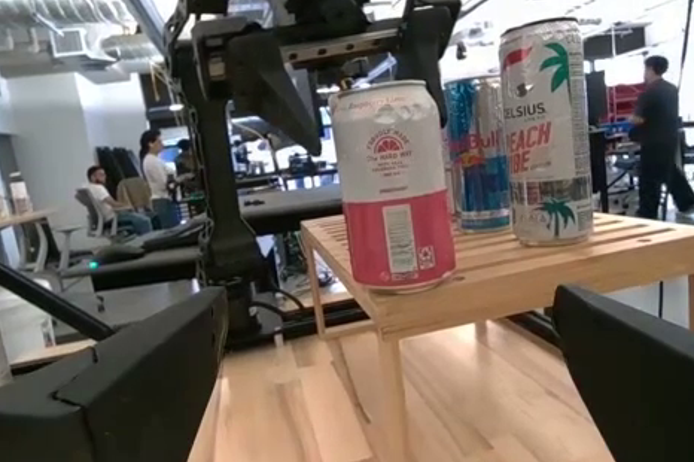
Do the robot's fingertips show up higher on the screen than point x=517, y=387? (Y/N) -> Y
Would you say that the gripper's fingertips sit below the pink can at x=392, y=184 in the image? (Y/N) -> Y
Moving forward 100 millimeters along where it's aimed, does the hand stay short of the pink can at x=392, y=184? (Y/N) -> Y
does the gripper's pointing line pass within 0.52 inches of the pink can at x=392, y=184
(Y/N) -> N
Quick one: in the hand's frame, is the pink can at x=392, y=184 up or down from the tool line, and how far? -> down: 20 millimeters
